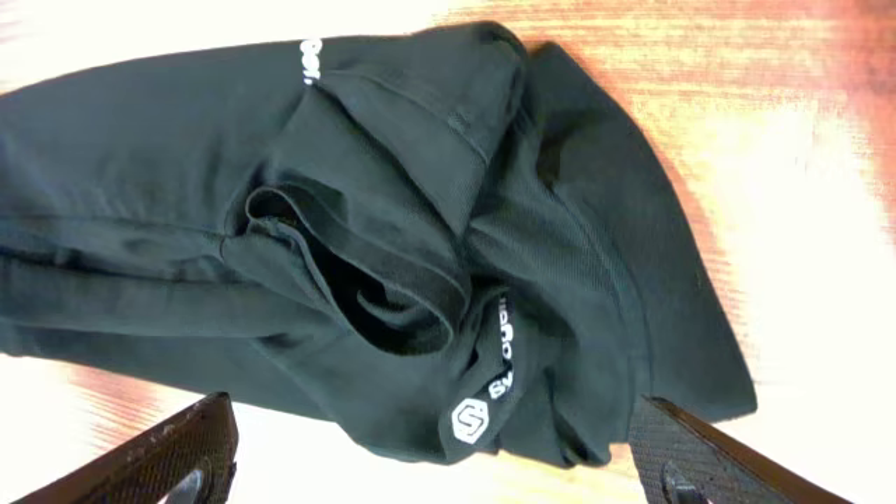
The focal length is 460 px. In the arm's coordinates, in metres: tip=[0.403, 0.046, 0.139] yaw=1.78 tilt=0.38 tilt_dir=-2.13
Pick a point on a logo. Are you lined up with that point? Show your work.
Logo: pixel (471, 419)
Where the gripper would land: (512, 295)
Offset right in the picture ≈ -0.014 m
Offset up in the picture ≈ -0.050 m
Picture right, in the arm's axes = (cos(yaw), sin(yaw)) = (cos(1.78), sin(1.78)) = (-0.208, 0.978)
Picture up, in the arm's axes = (-sin(yaw), cos(yaw)) = (-0.978, -0.208)
Move = offset right × picture right + offset up × picture up = -0.014 × (-0.208, 0.978) + (-0.050) × (-0.978, -0.208) = (0.052, -0.003) m
New position = tip + move = (0.403, 0.046) + (0.052, -0.003) = (0.455, 0.043) m
Length of the move = √(0.052² + (-0.003)²) = 0.052 m
Lined up (within 0.02 m)? 0.052 ≥ 0.02, so no
